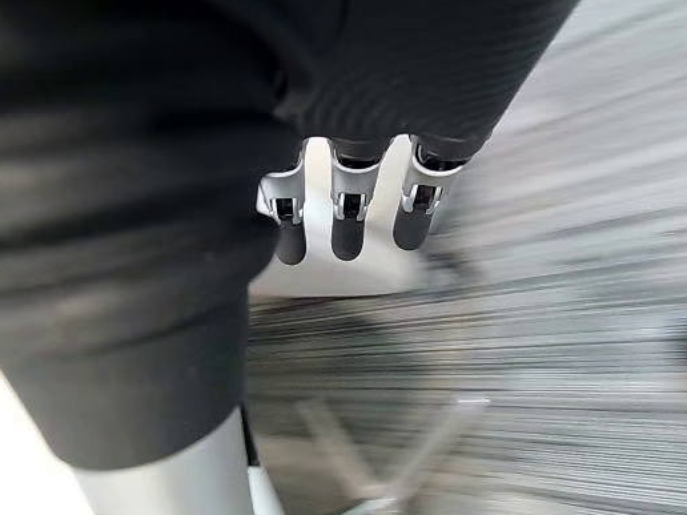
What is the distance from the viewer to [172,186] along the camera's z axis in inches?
1.89

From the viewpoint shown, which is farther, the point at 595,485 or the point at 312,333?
the point at 312,333

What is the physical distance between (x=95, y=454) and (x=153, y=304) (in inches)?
1.02

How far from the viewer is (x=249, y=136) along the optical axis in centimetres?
5.4

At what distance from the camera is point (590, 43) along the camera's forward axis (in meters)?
0.60

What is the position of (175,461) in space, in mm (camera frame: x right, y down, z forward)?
(-26, 31, 59)

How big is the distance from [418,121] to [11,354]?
0.243 feet

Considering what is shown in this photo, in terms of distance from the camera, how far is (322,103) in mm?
69

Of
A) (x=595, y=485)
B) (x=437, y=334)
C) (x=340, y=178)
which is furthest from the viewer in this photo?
(x=437, y=334)

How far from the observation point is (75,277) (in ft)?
0.15

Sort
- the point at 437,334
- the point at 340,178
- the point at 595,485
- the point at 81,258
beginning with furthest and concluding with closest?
the point at 437,334 > the point at 595,485 > the point at 340,178 > the point at 81,258

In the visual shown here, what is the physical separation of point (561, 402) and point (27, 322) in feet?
2.00

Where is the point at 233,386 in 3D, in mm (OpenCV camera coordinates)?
(-19, 22, 66)

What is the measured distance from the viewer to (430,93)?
7.1 cm

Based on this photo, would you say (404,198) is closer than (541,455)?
Yes

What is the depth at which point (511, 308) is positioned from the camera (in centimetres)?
58.2

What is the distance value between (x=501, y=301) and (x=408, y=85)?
1.887 ft

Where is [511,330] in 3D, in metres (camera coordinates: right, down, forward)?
(0.236, 0.104, 0.577)

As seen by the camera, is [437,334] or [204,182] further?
[437,334]

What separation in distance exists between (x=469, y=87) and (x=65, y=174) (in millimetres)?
63

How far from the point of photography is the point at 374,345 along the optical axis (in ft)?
2.30

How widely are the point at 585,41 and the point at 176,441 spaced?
2.398 ft

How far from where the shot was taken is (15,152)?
0.04 meters
